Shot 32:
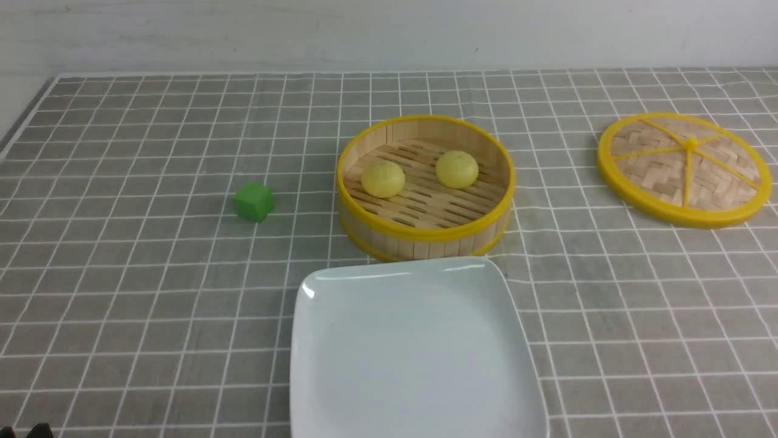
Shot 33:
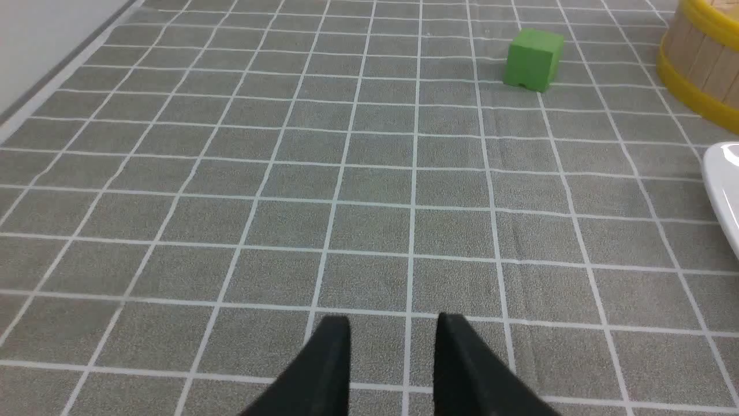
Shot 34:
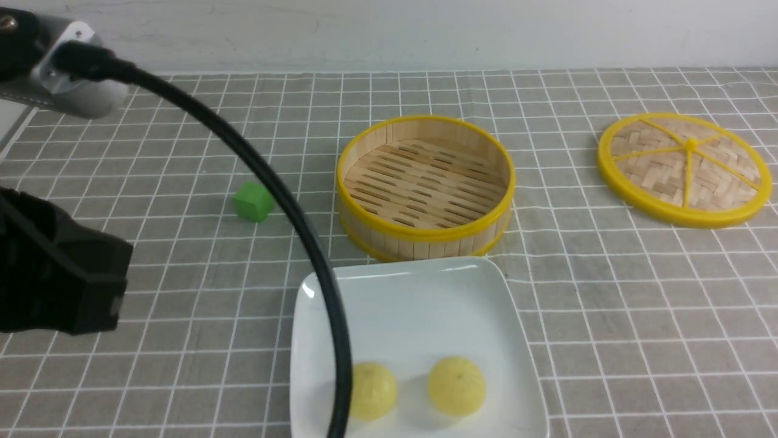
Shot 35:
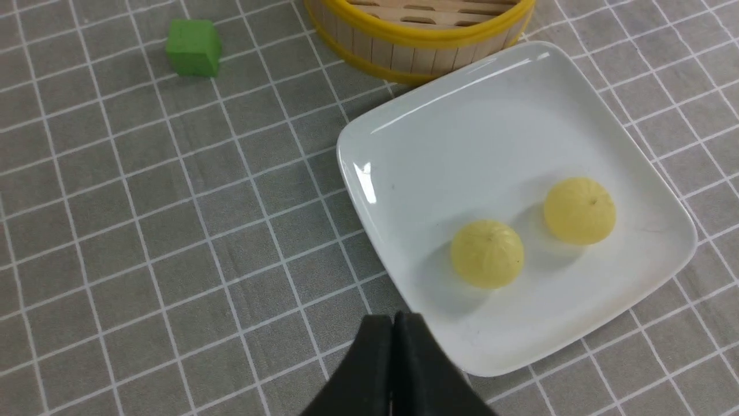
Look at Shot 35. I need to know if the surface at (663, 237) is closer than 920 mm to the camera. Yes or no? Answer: yes
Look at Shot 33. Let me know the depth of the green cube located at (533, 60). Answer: 418 mm from the camera.
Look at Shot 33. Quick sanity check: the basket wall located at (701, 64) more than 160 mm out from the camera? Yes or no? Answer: yes
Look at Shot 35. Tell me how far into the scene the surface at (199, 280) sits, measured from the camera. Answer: Its depth is about 413 mm.
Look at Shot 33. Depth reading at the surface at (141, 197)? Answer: I'd say 329 mm.
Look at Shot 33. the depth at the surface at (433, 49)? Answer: 482 mm or so.
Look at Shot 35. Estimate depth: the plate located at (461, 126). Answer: 465 mm.
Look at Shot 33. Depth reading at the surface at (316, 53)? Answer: 478 mm, roughly.
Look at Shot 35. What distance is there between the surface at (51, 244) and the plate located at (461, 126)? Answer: About 355 mm.
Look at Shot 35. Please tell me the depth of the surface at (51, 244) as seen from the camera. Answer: 420 mm from the camera.
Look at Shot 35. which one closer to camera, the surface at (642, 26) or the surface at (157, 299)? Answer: The surface at (157, 299), I think.
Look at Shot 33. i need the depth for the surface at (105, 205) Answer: About 324 mm.
